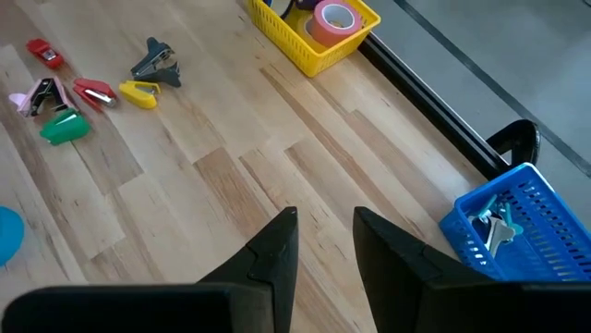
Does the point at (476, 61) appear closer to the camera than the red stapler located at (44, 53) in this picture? No.
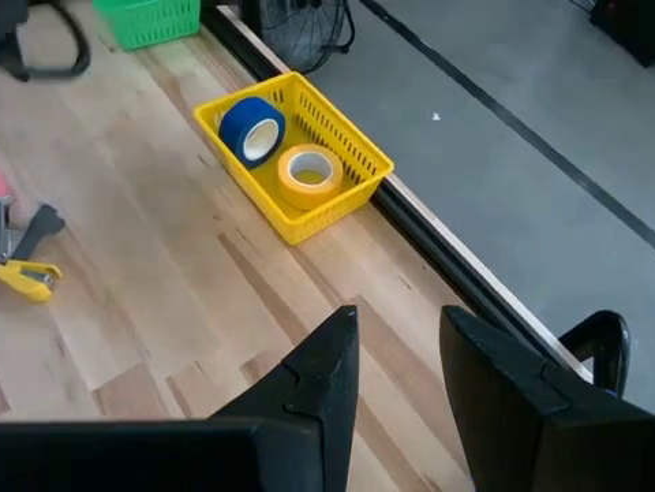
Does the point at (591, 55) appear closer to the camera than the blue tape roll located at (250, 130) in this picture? No.
